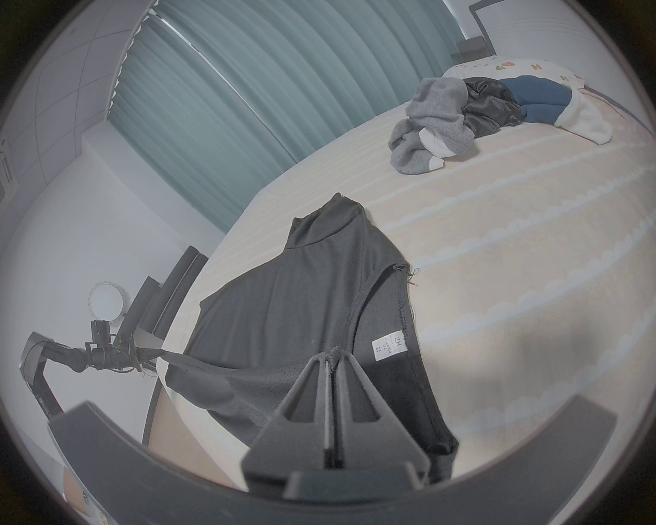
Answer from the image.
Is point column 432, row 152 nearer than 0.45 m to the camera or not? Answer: yes
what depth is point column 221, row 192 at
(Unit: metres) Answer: 1.84
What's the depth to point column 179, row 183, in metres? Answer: 1.71
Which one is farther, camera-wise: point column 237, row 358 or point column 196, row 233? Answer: point column 196, row 233
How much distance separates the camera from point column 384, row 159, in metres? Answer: 0.39
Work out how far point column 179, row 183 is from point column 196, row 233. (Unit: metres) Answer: 0.71
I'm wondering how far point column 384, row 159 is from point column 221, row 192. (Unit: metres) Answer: 2.10
